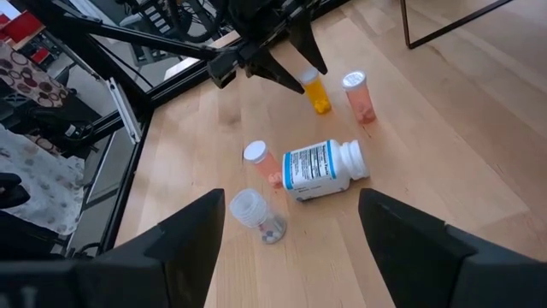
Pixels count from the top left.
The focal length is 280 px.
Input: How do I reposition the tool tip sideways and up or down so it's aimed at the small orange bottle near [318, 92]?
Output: 4.9 cm to the right, 0.3 cm up.
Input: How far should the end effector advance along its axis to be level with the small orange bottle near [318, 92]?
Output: 26.9 cm.
